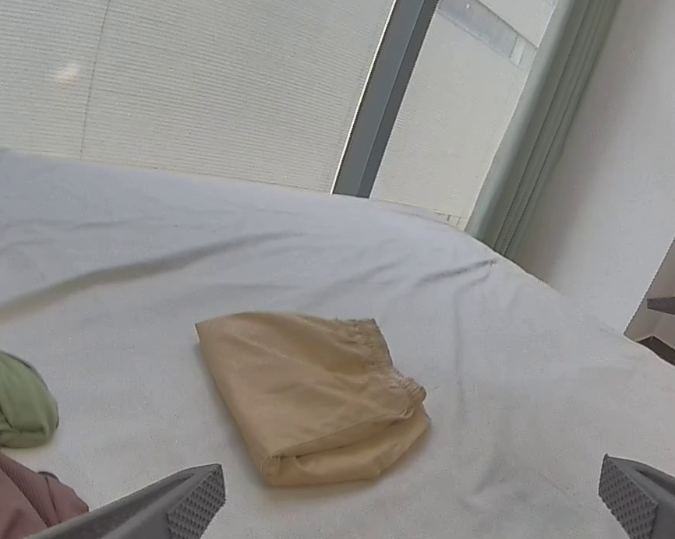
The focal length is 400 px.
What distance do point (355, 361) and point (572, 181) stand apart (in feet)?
6.285

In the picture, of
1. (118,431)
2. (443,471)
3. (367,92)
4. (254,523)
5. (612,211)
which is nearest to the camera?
(254,523)

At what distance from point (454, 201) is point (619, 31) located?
52.29 inches

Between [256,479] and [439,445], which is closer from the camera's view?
[256,479]

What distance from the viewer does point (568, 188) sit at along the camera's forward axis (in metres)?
1.897

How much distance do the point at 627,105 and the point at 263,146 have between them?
177.8 centimetres

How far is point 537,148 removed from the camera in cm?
184.1

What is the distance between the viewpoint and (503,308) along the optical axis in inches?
36.92

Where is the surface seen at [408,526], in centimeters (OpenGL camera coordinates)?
(6.3, -25.3, -35.2)

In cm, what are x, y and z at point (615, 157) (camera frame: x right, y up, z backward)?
(138.8, 57.6, -170.0)

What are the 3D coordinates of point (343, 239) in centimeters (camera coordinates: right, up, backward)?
(1.4, 7.8, -105.6)

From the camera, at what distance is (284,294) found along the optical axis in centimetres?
69.9

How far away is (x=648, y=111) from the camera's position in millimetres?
1553

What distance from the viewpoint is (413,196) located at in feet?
5.827

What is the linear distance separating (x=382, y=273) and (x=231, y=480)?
0.634 metres

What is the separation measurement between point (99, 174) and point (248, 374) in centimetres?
82.9

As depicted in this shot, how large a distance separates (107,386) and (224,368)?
0.130m

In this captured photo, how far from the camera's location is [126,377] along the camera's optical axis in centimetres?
42.8

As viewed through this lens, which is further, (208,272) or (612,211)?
(612,211)

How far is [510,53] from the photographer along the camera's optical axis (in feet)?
5.344

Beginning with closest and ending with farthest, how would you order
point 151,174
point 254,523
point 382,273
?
point 254,523 → point 382,273 → point 151,174

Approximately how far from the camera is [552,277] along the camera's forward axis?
1.985 metres
